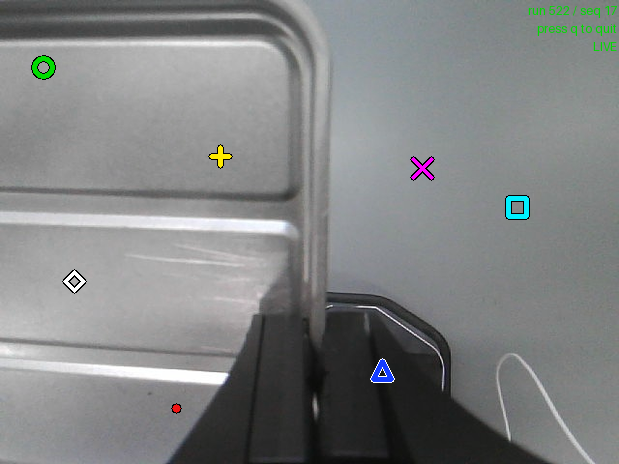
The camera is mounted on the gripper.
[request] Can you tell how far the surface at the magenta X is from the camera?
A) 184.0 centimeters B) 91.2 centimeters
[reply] B
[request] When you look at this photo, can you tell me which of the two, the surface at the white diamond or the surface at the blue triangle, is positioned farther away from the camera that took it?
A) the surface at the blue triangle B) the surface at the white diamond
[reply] B
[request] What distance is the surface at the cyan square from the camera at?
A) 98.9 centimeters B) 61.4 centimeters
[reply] A
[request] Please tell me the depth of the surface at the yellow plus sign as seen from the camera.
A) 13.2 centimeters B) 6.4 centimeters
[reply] A
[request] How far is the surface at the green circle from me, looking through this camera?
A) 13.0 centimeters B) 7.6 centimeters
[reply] A
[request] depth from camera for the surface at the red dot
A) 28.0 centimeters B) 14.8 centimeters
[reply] B
